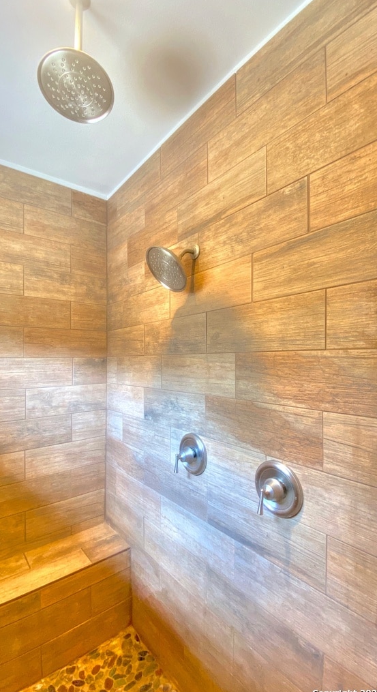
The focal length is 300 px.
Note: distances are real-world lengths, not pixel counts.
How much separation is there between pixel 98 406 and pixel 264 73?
1653mm

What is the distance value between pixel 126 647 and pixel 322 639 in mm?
1138

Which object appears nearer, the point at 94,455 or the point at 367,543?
the point at 367,543

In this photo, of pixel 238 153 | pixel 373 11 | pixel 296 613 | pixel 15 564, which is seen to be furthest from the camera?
pixel 15 564

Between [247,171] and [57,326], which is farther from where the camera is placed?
[57,326]

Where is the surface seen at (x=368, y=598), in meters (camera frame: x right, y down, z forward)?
(0.41, 0.57, 0.70)

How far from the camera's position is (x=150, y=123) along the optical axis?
4.13ft

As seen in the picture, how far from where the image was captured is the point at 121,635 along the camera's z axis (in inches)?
58.8

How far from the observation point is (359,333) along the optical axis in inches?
28.0

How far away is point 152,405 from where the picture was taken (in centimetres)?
139

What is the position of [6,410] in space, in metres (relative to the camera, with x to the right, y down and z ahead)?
(-0.90, 0.32, 1.47)

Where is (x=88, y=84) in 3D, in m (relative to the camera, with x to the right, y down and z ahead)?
(-0.29, -0.75, 0.84)

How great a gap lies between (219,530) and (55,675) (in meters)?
1.07

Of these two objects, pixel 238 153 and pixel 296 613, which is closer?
pixel 296 613

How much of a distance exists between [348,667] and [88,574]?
3.70 ft

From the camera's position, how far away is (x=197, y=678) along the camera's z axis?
3.74 ft

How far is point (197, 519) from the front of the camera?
1.14 m

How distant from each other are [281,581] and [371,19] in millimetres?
1449

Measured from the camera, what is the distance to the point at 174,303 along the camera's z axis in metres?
1.27

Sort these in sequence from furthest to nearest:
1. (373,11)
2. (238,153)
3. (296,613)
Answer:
(238,153) → (296,613) → (373,11)

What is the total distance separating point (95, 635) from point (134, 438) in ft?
3.02

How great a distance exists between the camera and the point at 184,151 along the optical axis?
4.03 feet

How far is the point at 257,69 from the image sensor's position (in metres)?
0.95
